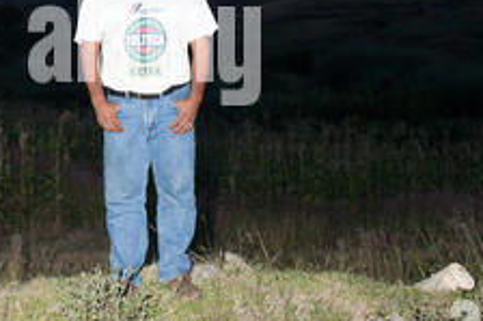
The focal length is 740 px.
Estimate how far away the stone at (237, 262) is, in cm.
548.6
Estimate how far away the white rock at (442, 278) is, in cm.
487.9
